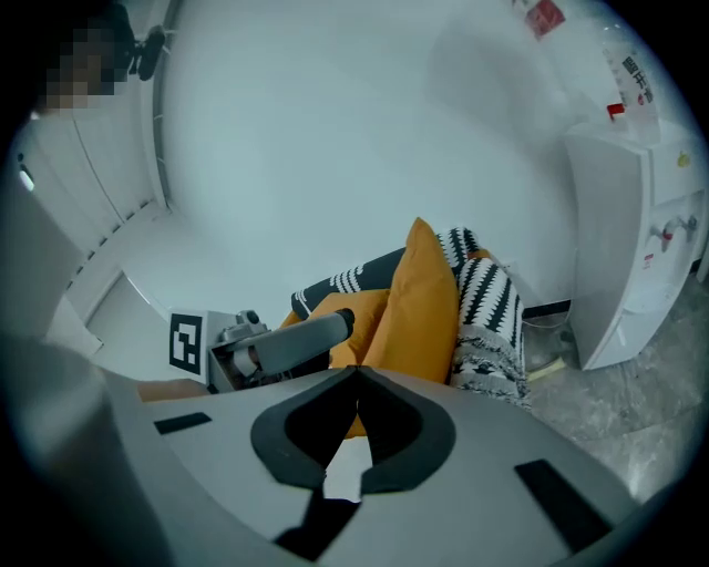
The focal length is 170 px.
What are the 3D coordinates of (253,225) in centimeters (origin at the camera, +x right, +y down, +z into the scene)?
(-78.5, -44.5, 110.4)

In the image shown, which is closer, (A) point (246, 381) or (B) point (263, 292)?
(A) point (246, 381)

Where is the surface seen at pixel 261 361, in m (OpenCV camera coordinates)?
(-0.079, 0.064, 0.121)

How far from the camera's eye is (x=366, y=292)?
722mm

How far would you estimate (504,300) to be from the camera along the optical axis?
0.360 m

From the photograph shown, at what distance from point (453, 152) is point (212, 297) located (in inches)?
99.98

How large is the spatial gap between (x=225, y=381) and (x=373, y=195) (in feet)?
2.221

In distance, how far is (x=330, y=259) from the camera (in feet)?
3.238

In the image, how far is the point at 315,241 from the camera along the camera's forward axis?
0.938 meters

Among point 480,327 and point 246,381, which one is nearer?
point 246,381

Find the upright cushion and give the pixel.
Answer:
(421,303)

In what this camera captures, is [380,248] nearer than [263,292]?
Yes

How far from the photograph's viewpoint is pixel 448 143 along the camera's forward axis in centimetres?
36.9

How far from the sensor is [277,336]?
5.10 inches

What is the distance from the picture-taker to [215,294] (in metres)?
1.733

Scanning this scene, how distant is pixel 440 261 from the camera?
1.224ft

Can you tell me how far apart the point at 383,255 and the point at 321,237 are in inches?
13.99

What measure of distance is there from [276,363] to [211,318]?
0.232ft
